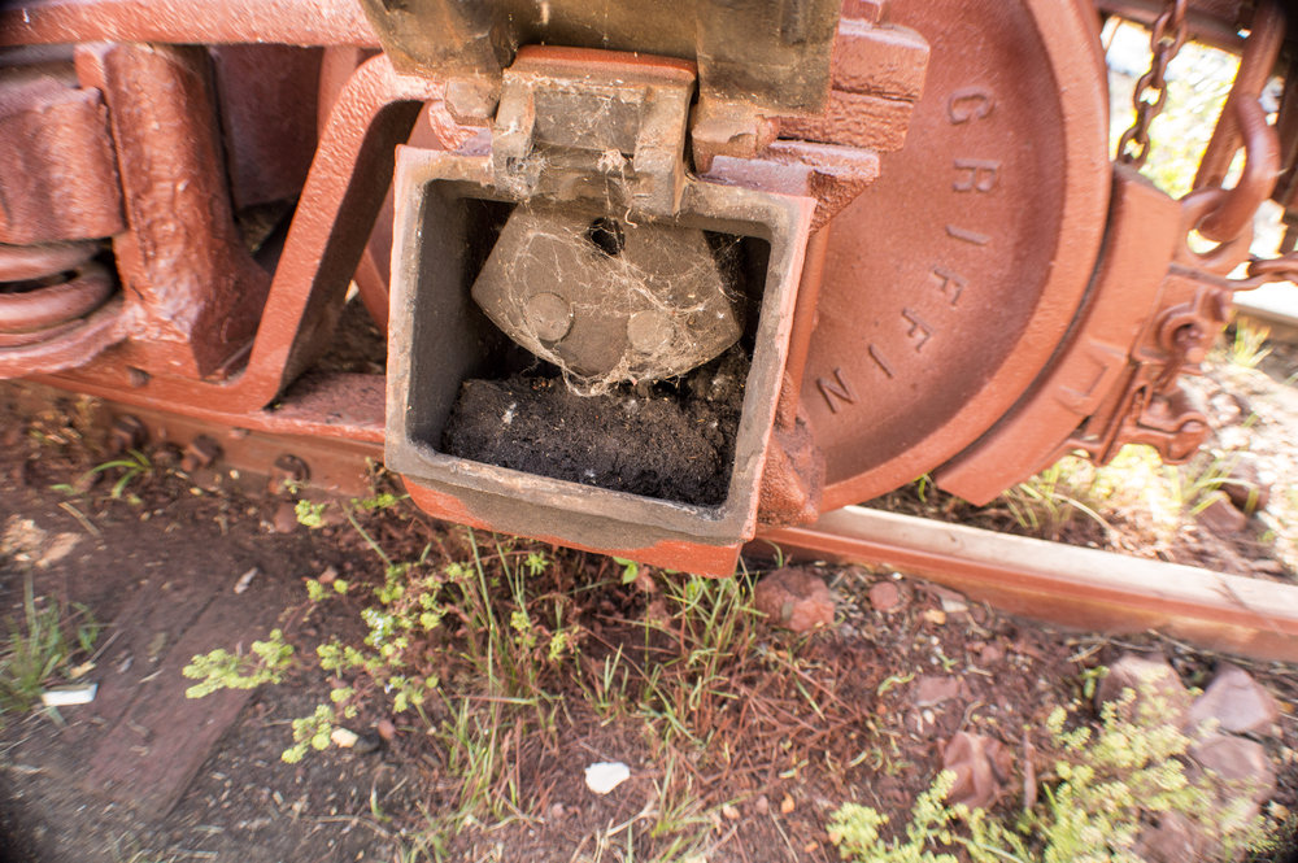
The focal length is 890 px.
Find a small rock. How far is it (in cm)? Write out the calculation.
Pixel: (1145, 687)
Edges: (1105, 675), (1189, 702)
Span in the image = √((1189 - 1105)² + (702 - 675)²) = 88 px
Actual span ≈ 9.4 cm
Depth = focal length × actual span / span in the image = 890 × 9.4 / 88 = 95.1 cm
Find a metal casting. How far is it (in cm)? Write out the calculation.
Pixel: (580, 197)
Edges: (569, 544), (580, 53)
Span in the image = √((580 - 569)² + (544 - 53)²) = 491 px
Actual span ≈ 33.9 cm
Depth = focal length × actual span / span in the image = 890 × 33.9 / 491 = 61.4 cm
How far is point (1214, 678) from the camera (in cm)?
98.9
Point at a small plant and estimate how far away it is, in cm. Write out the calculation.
Pixel: (239, 667)
Edges: (184, 691), (292, 652)
Span in the image = √((292 - 184)² + (691 - 652)²) = 115 px
Actual span ≈ 11.9 cm
Depth = focal length × actual span / span in the image = 890 × 11.9 / 115 = 92.1 cm
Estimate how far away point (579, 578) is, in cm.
101.9
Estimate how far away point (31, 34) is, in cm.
76.7
